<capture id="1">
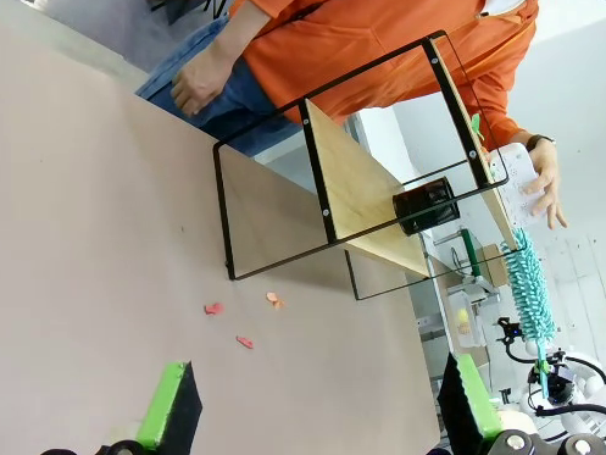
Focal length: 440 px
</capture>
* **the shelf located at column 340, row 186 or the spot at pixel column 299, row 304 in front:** The shelf located at column 340, row 186
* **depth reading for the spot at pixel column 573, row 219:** 120 inches
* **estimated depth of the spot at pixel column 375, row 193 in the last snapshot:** 27 inches
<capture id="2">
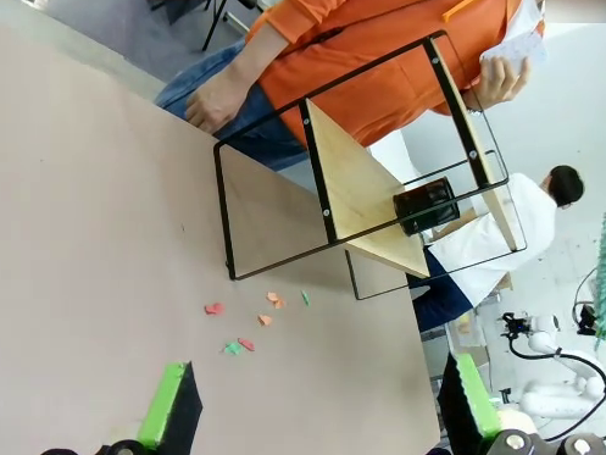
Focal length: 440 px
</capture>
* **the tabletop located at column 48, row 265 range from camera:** 13 inches
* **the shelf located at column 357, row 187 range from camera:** 24 inches
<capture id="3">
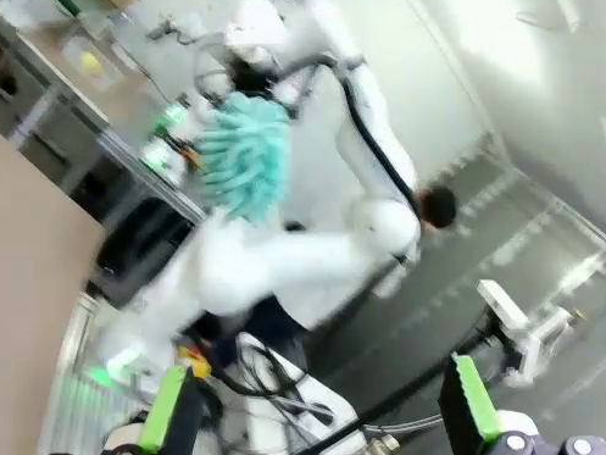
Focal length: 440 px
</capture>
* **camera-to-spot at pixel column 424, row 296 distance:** 122 inches
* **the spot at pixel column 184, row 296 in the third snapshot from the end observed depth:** 19 inches
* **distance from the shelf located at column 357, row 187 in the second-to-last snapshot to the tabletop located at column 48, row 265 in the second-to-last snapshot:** 16 inches
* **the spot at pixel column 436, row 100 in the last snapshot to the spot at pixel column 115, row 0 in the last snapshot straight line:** 99 inches
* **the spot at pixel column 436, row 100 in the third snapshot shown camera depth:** 131 inches
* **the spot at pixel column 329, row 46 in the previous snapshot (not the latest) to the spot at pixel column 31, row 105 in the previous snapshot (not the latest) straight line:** 19 inches
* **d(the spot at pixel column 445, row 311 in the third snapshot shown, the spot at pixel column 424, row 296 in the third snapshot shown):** 9 inches
